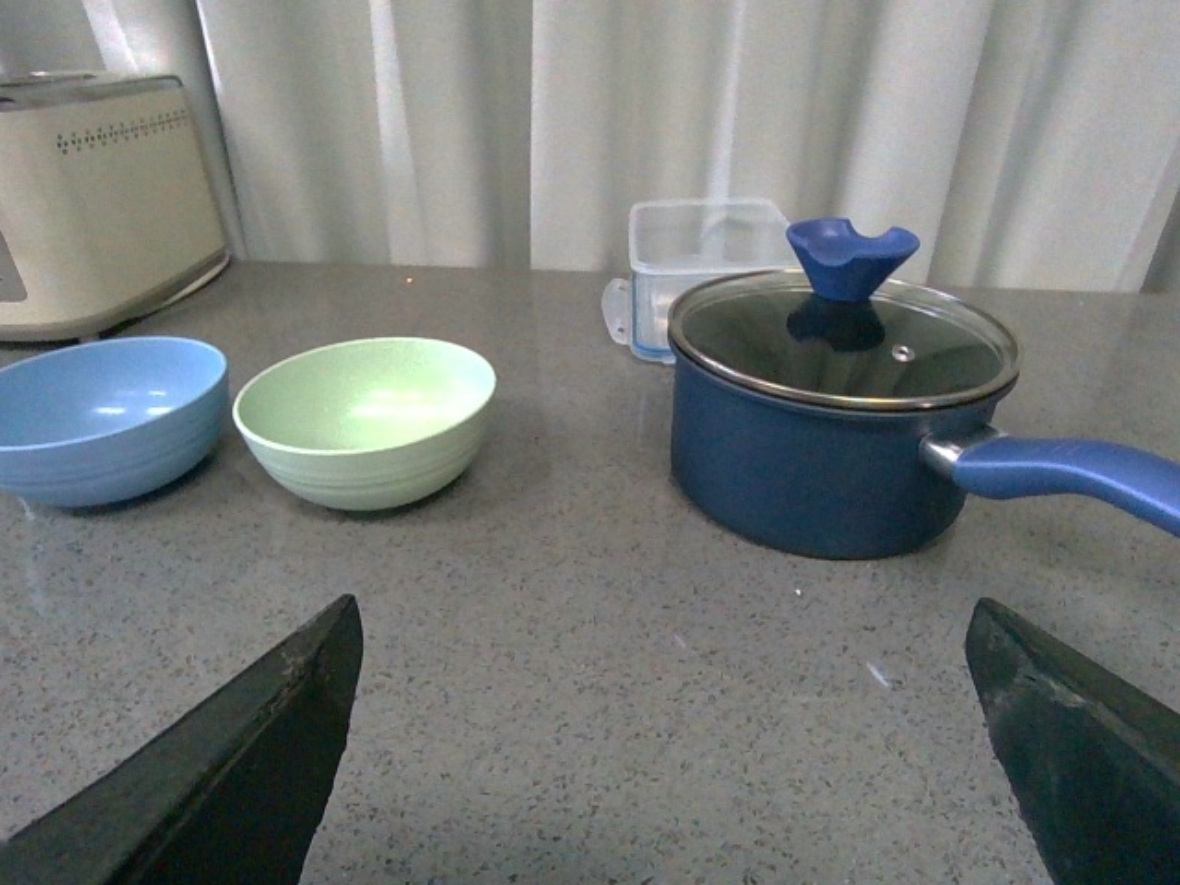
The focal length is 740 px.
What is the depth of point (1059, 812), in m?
0.083
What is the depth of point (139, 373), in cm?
44.8
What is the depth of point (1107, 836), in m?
0.077
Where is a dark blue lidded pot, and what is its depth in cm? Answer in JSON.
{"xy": [839, 432], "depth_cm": 30.9}
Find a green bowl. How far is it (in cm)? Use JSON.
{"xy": [365, 417], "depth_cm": 44.2}
